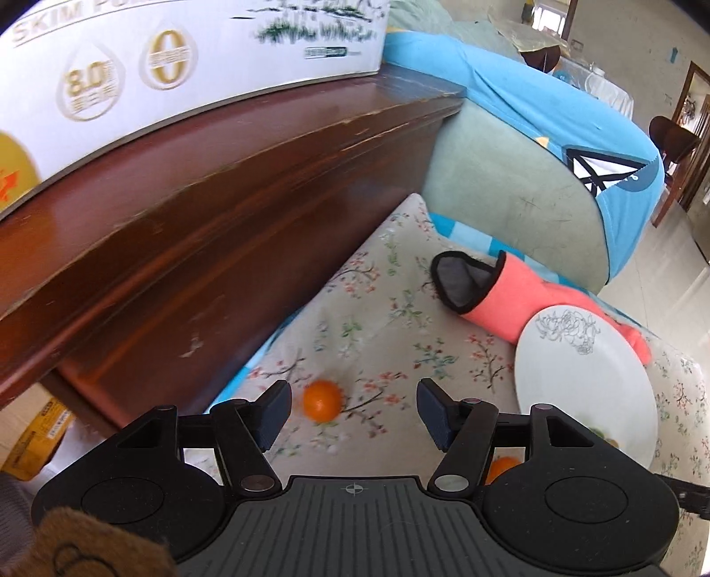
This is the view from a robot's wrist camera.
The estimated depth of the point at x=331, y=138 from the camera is 15.3 cm.
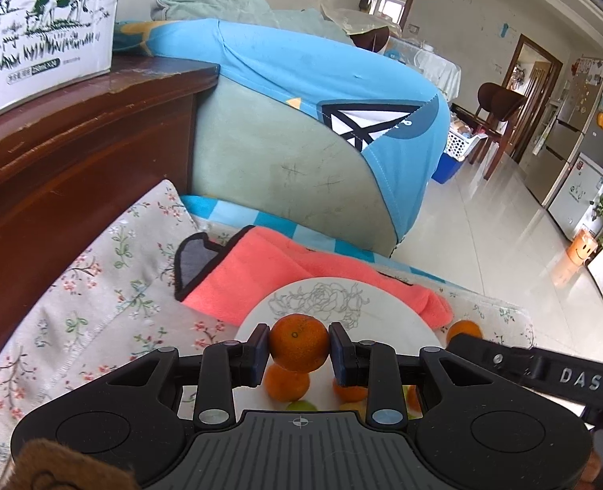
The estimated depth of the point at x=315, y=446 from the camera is 5.0 cm.
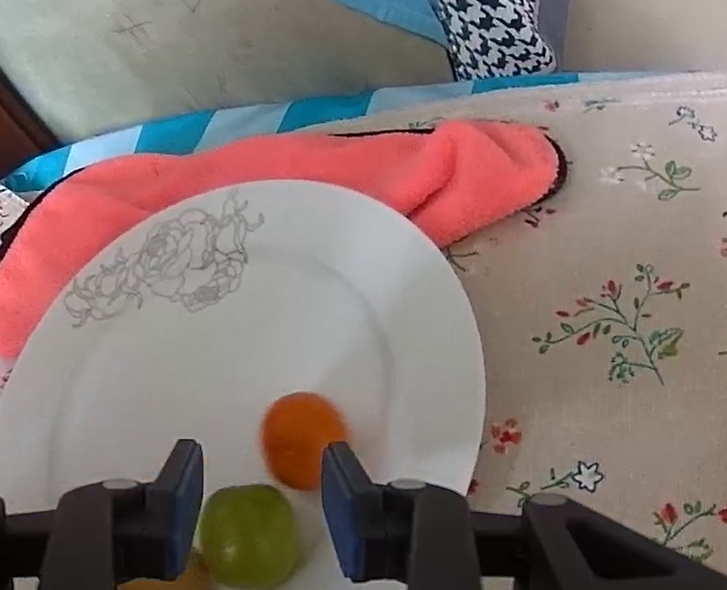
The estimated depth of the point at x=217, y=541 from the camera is 17.6 cm.
